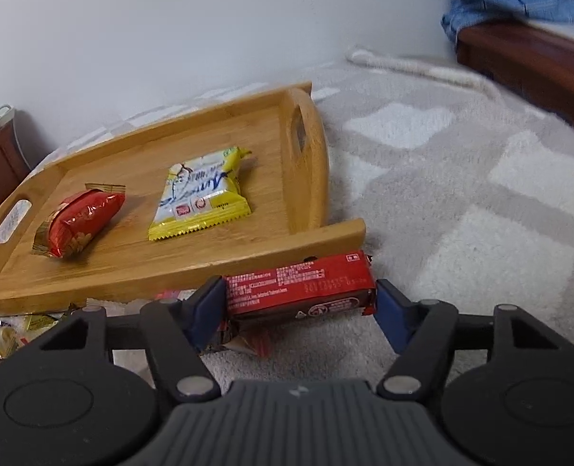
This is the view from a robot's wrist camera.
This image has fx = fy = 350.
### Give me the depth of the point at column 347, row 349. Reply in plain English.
I'd say 168 mm.

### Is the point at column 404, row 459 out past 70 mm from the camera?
no

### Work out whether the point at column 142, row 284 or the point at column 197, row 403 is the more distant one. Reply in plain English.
The point at column 142, row 284, I'd say.

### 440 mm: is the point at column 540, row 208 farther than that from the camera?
no

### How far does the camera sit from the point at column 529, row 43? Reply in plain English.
382 mm, roughly.

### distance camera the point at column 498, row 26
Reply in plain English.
That's 459 mm.

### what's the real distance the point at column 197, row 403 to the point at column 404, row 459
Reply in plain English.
~34 mm

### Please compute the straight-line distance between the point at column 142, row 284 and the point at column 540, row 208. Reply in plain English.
Close to 262 mm.

